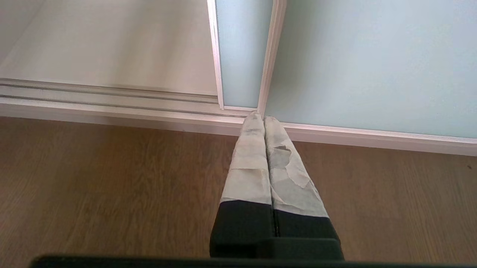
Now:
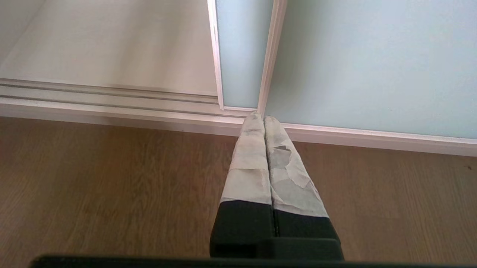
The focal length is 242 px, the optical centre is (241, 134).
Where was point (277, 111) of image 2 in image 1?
[277, 111]
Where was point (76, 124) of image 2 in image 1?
[76, 123]
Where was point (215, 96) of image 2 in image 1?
[215, 96]
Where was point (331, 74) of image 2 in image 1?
[331, 74]
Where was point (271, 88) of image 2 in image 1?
[271, 88]
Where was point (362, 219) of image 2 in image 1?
[362, 219]
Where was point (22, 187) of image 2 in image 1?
[23, 187]
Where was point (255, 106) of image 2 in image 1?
[255, 106]
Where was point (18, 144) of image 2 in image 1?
[19, 144]
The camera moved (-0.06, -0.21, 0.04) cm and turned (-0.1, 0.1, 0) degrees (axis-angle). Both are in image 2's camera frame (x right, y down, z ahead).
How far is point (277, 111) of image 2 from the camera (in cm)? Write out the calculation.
Same point in image 1: (277, 111)
Lens distortion: small
Without the rotation = (277, 111) rotated by (0.1, -0.1, 0) degrees = (277, 111)
Parallax in x = 277 - 277 = 0 px, too small to triangulate
Depth ≈ 66.8 cm
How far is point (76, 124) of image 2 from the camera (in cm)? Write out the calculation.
Same point in image 1: (76, 123)
Lens distortion: small
Without the rotation = (76, 123) rotated by (0.1, -0.1, 0) degrees = (75, 123)
Parallax in x = 75 - 76 = -1 px, too small to triangulate
Depth ≈ 80.5 cm
